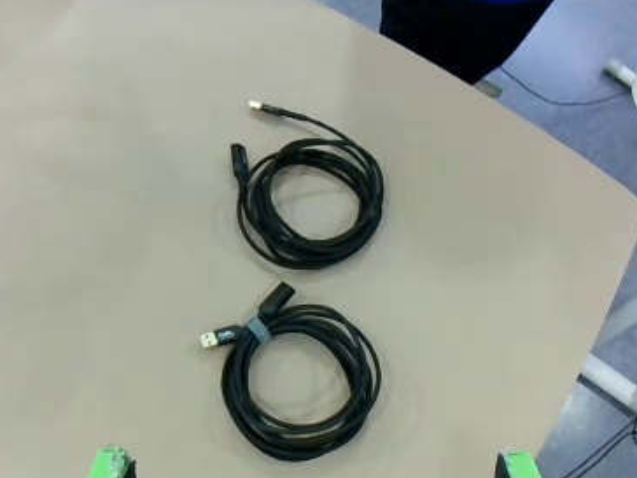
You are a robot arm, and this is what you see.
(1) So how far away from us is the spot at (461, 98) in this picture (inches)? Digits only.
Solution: 25.7
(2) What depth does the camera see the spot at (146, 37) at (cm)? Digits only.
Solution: 65.4
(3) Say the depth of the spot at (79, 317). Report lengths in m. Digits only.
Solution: 0.516
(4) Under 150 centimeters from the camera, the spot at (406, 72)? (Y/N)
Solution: Y
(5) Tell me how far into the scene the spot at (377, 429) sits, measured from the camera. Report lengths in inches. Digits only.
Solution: 19.7
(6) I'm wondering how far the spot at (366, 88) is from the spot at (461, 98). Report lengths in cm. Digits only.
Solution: 10.2
